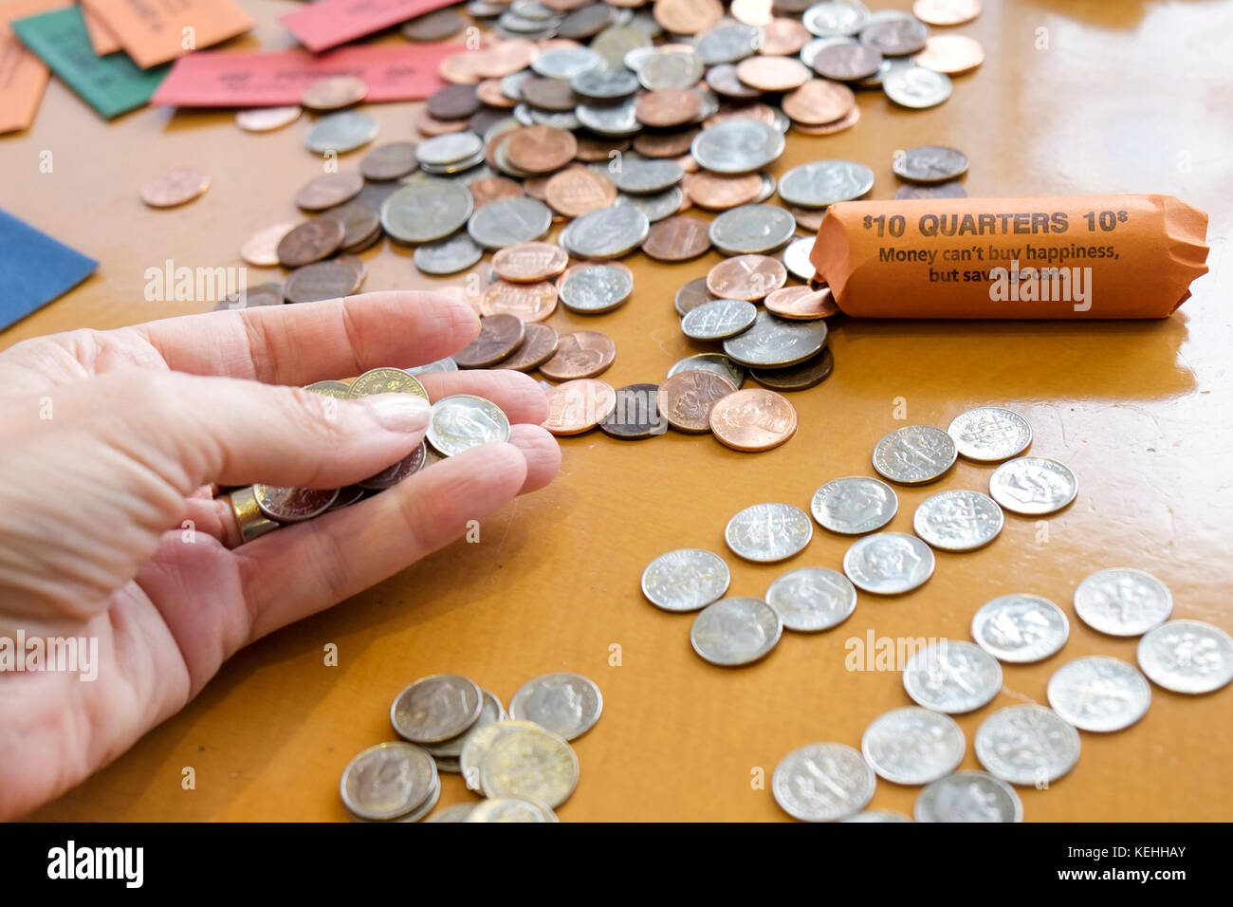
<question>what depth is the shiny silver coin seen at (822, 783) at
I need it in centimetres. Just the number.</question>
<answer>27.6</answer>
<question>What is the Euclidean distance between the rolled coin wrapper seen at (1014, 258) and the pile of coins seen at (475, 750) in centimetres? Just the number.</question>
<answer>15.1</answer>
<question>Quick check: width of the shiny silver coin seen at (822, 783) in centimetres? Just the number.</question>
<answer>1.8</answer>
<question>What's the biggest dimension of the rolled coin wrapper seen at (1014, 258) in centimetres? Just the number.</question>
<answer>8.2</answer>
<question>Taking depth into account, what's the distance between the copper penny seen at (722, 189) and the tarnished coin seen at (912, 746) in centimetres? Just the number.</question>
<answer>17.2</answer>
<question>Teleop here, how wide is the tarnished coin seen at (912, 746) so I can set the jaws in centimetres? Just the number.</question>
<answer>1.8</answer>
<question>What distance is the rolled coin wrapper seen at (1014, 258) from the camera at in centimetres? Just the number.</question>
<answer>34.3</answer>
